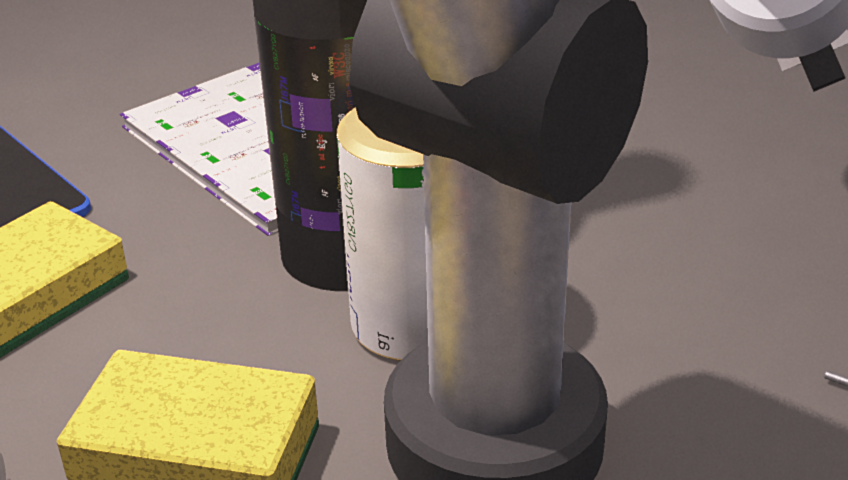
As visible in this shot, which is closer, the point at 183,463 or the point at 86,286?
the point at 183,463

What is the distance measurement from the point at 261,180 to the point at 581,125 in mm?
347

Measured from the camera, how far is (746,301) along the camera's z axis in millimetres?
648

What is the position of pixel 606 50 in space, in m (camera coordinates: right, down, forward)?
(0.064, -0.066, 0.425)

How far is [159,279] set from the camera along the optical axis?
67.6 centimetres

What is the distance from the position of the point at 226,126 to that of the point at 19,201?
0.461 ft

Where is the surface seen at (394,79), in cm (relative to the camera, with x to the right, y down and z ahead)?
(-1.1, -5.8, 43.6)

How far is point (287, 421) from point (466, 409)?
80 millimetres

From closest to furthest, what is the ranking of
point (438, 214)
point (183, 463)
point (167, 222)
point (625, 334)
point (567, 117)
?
1. point (567, 117)
2. point (438, 214)
3. point (183, 463)
4. point (625, 334)
5. point (167, 222)

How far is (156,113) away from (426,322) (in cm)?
30.8

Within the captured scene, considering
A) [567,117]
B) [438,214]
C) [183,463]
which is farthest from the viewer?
[183,463]

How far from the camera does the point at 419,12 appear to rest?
1.306ft

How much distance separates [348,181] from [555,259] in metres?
0.127

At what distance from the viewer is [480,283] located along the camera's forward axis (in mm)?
475

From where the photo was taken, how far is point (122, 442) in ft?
1.724

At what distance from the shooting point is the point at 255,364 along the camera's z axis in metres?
0.615

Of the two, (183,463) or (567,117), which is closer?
(567,117)

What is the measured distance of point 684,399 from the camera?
1.924 ft

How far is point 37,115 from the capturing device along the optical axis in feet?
2.739

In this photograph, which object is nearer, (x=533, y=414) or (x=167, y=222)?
(x=533, y=414)

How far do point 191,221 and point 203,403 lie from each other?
20.1cm

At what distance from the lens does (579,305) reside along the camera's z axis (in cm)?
64.8

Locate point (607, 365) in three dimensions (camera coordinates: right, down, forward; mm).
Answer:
(92, 63, 608)
